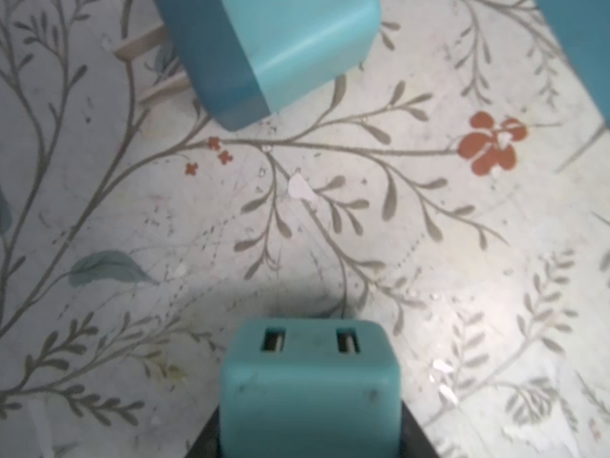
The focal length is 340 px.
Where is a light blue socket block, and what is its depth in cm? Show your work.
Location: (309, 401)
Edges: (220, 423), (400, 423)
Apparent size = 400 - 220 = 180 px
Actual size ≈ 3.9 cm
Depth = focal length · actual size / apparent size = 340 · 3.9 / 180 = 7.4 cm
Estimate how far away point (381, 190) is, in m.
0.101
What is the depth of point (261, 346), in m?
0.079
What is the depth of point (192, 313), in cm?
10.4
